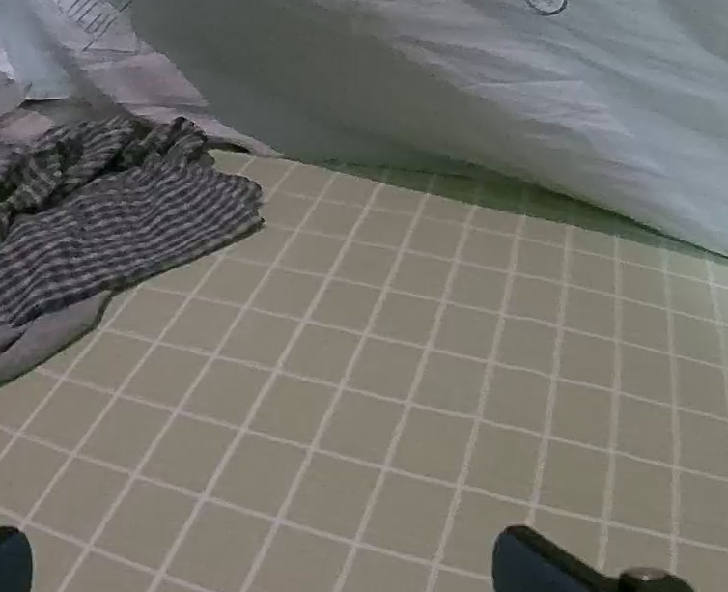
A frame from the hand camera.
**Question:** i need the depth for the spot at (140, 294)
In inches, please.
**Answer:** 17.5

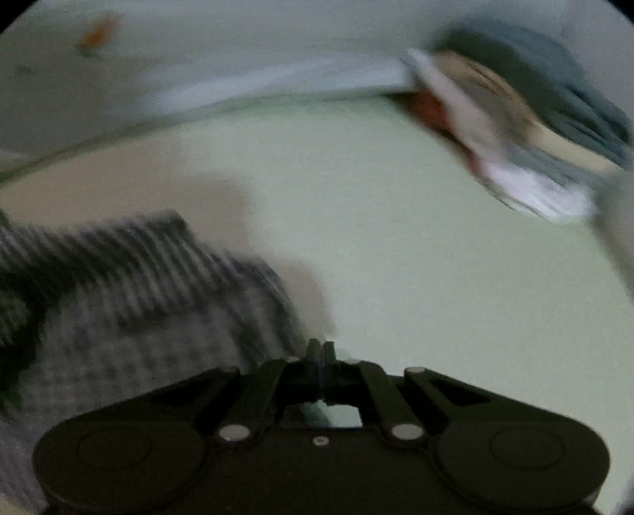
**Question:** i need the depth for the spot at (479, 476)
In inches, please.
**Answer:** 1.5

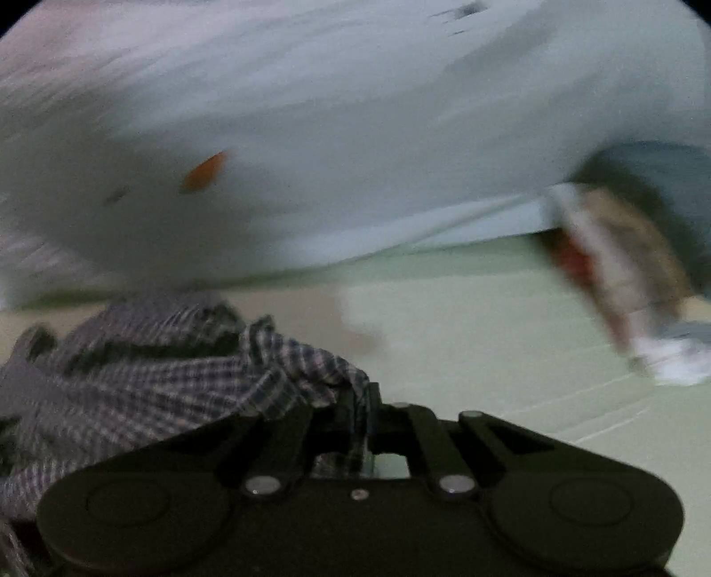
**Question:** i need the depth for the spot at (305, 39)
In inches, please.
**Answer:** 7.8

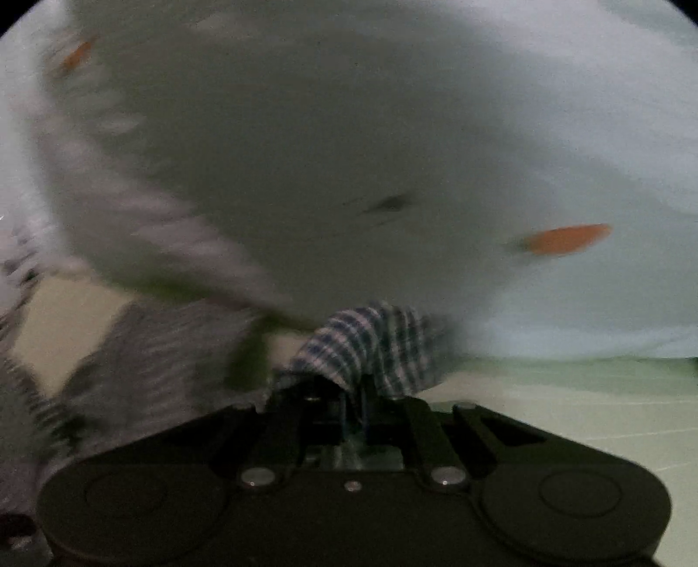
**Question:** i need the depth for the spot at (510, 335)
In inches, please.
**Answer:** 11.4

